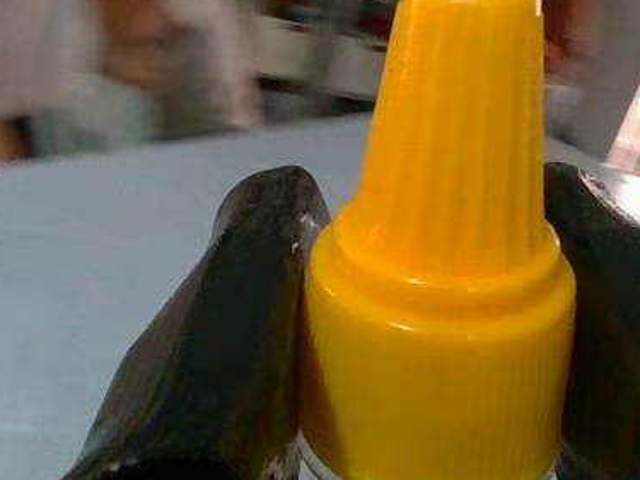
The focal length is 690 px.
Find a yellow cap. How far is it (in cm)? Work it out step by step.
Position in the image: (439, 286)
Edges: (317, 241), (561, 254)
Size in the image = sqrt((561 - 317)**2 + (254 - 241)**2) = 244 px
Real size ~ 2.4 cm
Distance = focal length * real size / size in the image = 690 * 2.4 / 244 = 6.8 cm
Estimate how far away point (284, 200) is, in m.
0.08
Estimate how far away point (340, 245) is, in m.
0.07
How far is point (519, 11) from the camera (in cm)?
6.1
